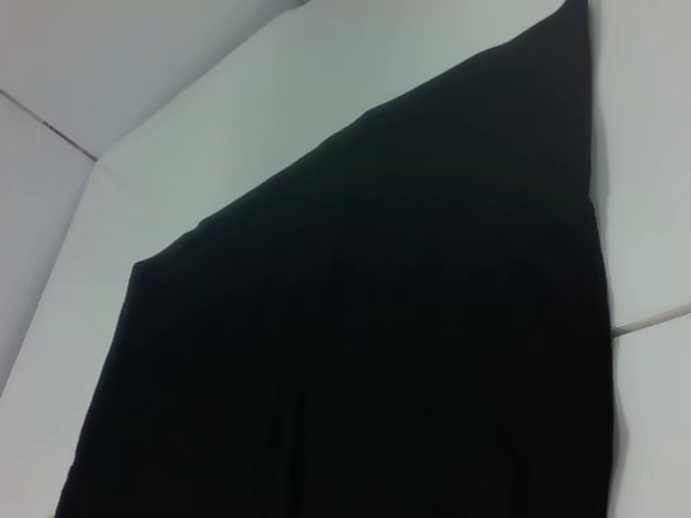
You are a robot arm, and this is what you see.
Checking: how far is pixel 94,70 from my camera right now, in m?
The depth is 1.17 metres.
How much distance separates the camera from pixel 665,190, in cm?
The depth is 45 centimetres.
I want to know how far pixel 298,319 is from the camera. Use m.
0.62 metres.
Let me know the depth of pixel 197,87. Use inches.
It's 45 inches away.
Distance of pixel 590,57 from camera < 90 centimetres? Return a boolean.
True
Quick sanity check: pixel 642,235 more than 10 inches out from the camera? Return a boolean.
True
